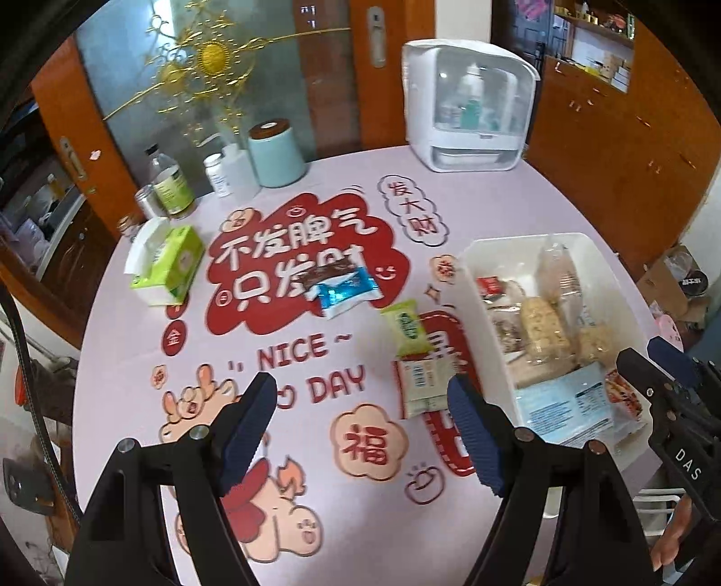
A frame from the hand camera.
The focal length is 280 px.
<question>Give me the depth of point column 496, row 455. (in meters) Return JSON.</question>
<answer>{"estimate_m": 0.067}</answer>
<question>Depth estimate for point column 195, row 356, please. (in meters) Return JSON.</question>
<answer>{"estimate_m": 0.349}</answer>
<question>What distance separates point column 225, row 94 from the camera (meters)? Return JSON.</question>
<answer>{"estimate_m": 0.423}</answer>
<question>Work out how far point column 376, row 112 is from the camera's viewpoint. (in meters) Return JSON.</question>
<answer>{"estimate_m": 0.556}</answer>
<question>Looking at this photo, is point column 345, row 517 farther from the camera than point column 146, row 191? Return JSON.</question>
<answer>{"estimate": false}</answer>
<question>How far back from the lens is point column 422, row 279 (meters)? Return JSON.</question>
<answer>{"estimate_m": 0.392}</answer>
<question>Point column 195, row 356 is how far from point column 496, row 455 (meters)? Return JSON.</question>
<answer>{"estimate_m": 0.397}</answer>
